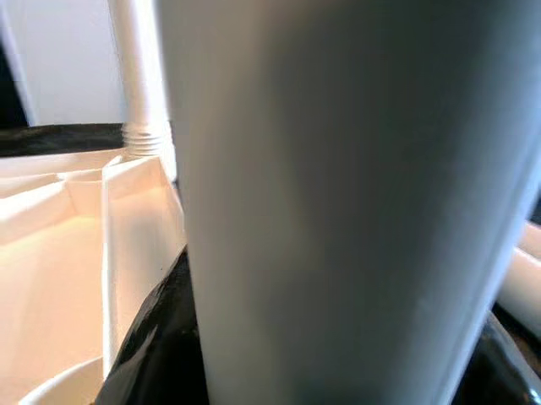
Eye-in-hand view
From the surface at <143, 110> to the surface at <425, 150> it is two hundred ninety-five millimetres.
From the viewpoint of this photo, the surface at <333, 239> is forty-nine millimetres away.
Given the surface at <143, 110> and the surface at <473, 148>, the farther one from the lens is the surface at <143, 110>.
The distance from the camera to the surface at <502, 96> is forty-one millimetres.
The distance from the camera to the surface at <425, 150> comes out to forty-three millimetres.
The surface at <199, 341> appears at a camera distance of sixty-one millimetres.
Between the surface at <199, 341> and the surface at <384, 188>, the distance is forty-two millimetres.
